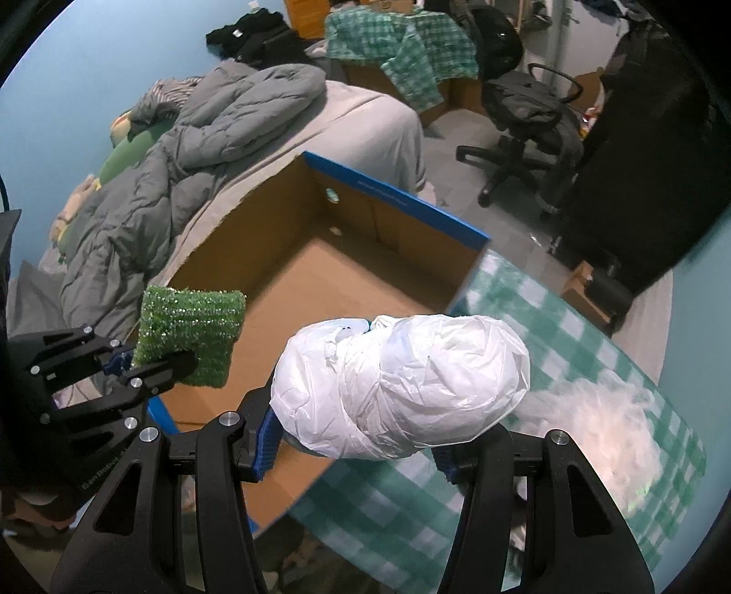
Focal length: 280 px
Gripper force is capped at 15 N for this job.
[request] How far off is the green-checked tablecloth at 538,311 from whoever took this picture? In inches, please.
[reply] 11
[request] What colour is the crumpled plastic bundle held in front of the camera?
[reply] White.
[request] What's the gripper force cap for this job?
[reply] The gripper force is capped at 15 N.
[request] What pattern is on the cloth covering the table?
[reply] Checked.
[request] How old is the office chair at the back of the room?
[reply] Can't tell from the photo.
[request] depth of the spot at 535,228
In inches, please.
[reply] 43
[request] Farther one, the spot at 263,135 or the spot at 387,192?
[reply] spot at 263,135
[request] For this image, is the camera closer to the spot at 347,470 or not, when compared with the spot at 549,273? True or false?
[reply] True.
